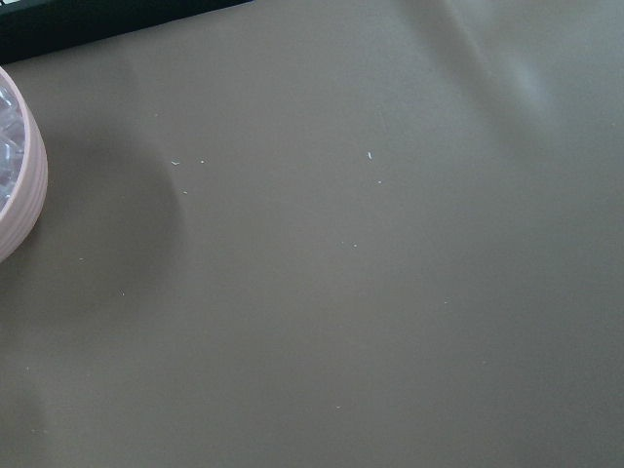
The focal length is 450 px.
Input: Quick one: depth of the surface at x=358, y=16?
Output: Close to 0.470 m.
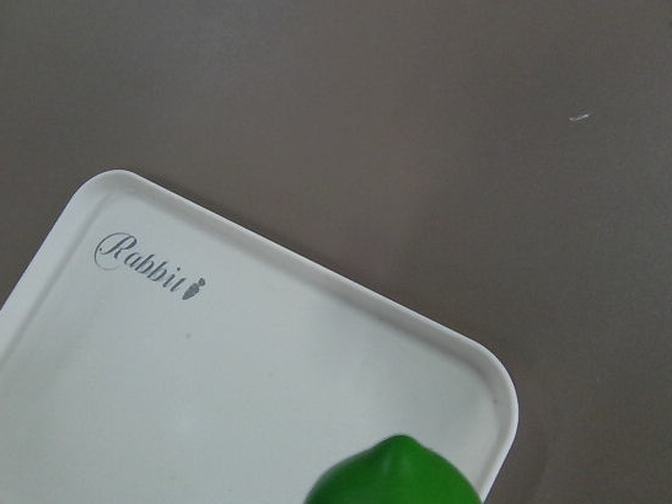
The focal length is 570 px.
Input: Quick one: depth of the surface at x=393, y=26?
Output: Close to 0.356 m.
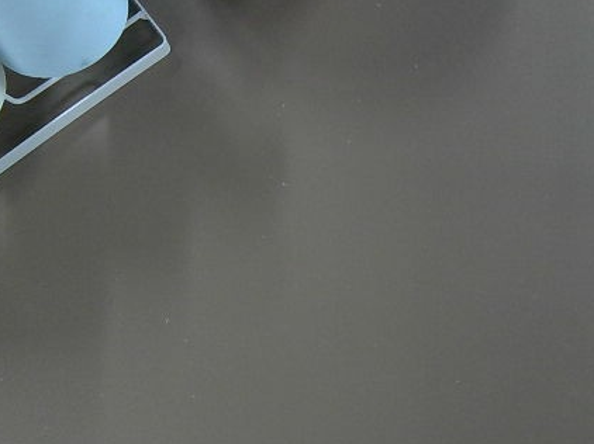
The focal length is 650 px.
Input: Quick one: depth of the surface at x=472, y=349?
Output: Close to 0.399 m.
